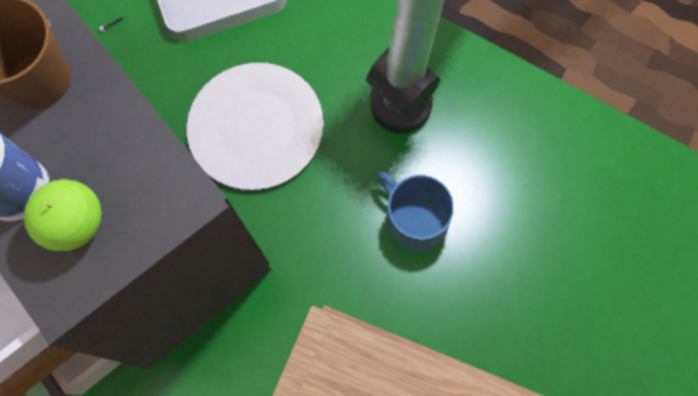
In three-dimensional space, how far apart are the plate @ (254,126) and the mug @ (417,210)? Use mm. A rough figure will do.
=> 271mm
What distance separates the point at (281,104) from the point at (264,124)? Use mm. A rough figure will do.
=> 39mm
Which is the closer of the two, the point at (34,337) or the mug @ (417,210)?
=> the point at (34,337)
Work out how far the point at (414,127) is from the point at (466,14). Use mm. A rough figure will do.
=> 860mm
What's the distance to the point at (254,162) from the camera position? Use mm. A rough figure will do.
=> 1157mm
What's the camera's distance to the point at (281,104)? Use mm. A rough figure will do.
=> 1180mm
depth from camera for the plate @ (254,126)
Use mm. A rough figure will do.
=> 1172mm
